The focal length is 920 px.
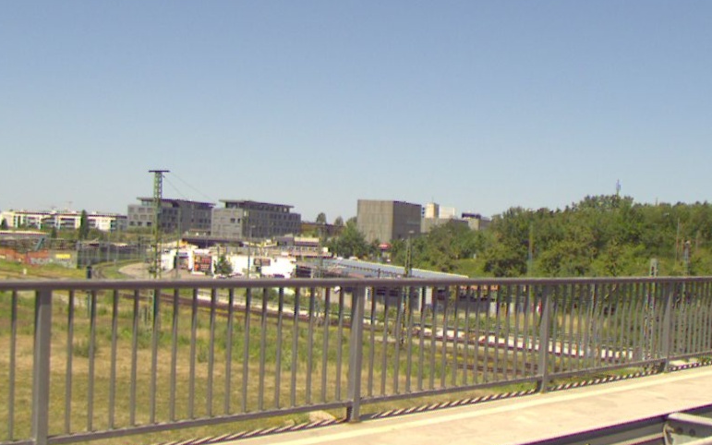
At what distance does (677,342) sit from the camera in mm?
10011

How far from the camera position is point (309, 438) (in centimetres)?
4232

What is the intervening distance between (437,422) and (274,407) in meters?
8.88

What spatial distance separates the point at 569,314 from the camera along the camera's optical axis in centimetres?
838

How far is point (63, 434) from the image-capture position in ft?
134

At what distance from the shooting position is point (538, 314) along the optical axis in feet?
26.3

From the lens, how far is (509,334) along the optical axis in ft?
25.3

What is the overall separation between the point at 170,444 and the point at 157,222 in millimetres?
38558

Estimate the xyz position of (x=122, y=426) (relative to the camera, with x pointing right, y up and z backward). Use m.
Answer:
(-11.12, -9.30, -42.72)

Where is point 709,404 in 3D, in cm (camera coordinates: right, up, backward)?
(302, -150, -792)

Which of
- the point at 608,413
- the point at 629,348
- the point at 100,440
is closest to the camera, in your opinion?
the point at 608,413

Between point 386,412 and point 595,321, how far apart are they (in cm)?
4220

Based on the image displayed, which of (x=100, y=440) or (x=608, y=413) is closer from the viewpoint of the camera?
(x=608, y=413)

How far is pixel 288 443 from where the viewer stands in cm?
4075

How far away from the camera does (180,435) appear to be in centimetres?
4109

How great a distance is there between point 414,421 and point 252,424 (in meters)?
8.58

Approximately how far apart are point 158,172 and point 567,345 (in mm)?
69999

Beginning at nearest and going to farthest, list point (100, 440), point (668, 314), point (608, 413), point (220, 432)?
1. point (608, 413)
2. point (668, 314)
3. point (100, 440)
4. point (220, 432)

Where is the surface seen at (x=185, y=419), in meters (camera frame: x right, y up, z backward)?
(-8.62, -9.54, -45.37)

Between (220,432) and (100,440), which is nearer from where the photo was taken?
(100,440)

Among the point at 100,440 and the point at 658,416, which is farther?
the point at 100,440

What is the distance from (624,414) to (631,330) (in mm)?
2091

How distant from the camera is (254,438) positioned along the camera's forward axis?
4126 centimetres
